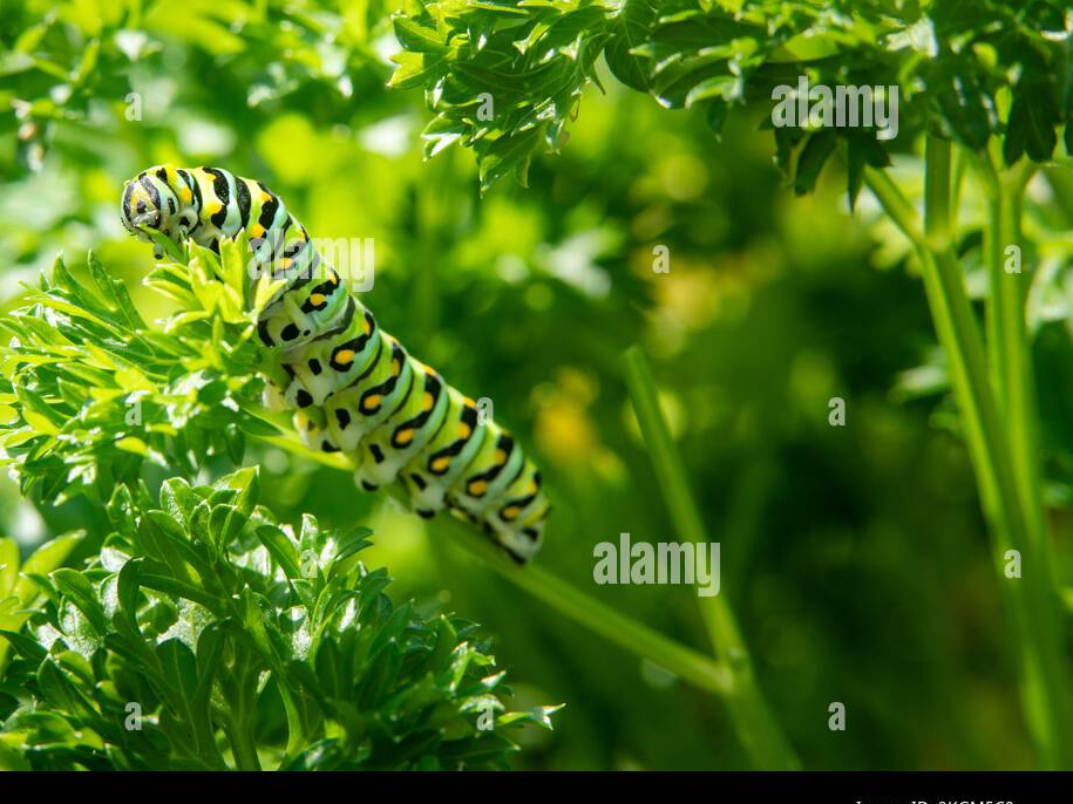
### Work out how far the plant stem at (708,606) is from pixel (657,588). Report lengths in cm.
around 5 centimeters

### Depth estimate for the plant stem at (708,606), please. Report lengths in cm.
around 17 centimeters

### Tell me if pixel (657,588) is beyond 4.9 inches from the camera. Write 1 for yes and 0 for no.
1

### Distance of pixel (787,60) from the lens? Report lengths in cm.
around 14 centimeters

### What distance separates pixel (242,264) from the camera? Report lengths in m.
around 0.14 meters

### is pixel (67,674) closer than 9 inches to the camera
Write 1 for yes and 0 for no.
1

